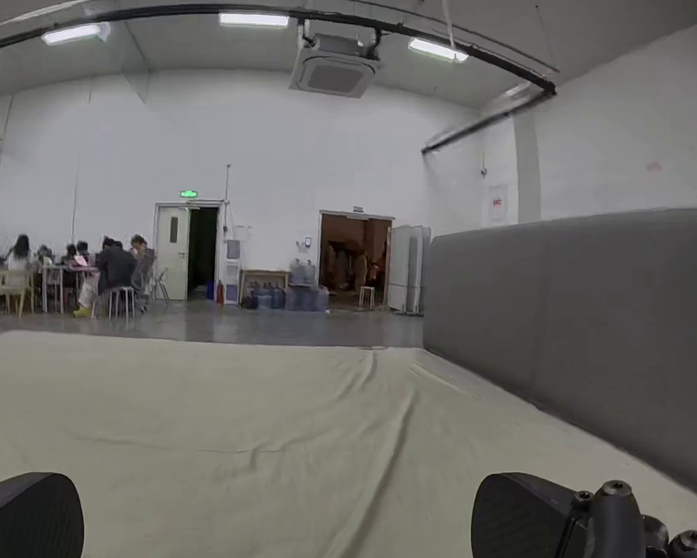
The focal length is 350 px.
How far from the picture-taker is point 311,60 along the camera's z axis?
12.136 feet

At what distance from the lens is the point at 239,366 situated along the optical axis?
3.470 ft

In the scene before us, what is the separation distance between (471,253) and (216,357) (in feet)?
3.26

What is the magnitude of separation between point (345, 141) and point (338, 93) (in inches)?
122.40

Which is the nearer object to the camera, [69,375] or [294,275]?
[69,375]

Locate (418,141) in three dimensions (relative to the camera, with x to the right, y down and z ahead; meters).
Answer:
(1.797, -3.318, 8.066)

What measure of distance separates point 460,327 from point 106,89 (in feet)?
28.82

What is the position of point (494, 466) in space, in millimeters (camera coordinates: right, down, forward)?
(284, 331, 550)

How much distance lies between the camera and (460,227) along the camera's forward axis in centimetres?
841.6

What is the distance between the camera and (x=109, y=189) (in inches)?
239.85

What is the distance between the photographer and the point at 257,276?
673.9cm

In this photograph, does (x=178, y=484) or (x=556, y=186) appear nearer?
(x=178, y=484)

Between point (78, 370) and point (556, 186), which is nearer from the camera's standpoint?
point (78, 370)

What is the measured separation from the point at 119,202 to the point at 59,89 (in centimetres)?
366.7

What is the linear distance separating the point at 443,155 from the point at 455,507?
8.81m

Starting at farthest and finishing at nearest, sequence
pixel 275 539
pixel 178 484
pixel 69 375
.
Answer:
pixel 69 375, pixel 178 484, pixel 275 539

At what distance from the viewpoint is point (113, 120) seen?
6028mm

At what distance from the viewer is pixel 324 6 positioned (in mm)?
4601

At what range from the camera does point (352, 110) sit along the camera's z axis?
24.855 feet

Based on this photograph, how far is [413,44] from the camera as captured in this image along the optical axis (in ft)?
18.89

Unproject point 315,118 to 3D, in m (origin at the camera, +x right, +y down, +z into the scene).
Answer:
(-0.615, -3.644, 7.345)

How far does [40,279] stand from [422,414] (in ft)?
19.89

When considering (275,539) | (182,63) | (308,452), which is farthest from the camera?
(182,63)
